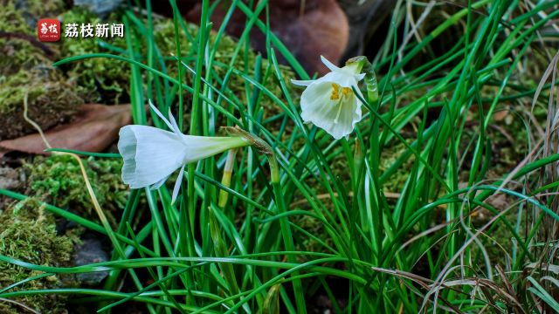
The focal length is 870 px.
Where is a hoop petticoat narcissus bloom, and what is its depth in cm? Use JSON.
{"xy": [165, 153], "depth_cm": 26.2}
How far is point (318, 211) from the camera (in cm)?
29.2
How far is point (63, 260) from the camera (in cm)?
31.9
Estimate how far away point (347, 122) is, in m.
0.29
